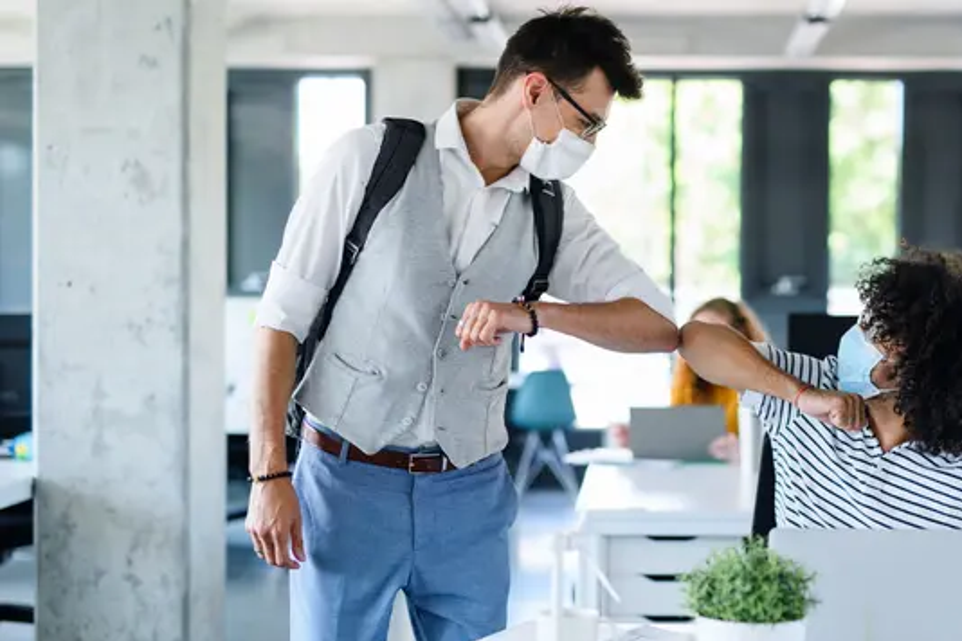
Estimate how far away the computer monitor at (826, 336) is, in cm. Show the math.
Edges: (787, 316), (856, 321)
True size ~ 19.0 cm
Size in the image = sqrt((856 - 787)**2 + (321 - 316)**2) = 69 px
Focal length ~ 1510 px
Depth = focal length * true size / size in the image = 1510 * 19.0 / 69 = 415.8 cm
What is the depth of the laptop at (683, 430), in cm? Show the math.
Edges: (628, 430), (727, 431)
True size ~ 33.9 cm
Size in the image = sqrt((727 - 628)**2 + (431 - 430)**2) = 99 px
Depth = focal length * true size / size in the image = 1510 * 33.9 / 99 = 517.1 cm
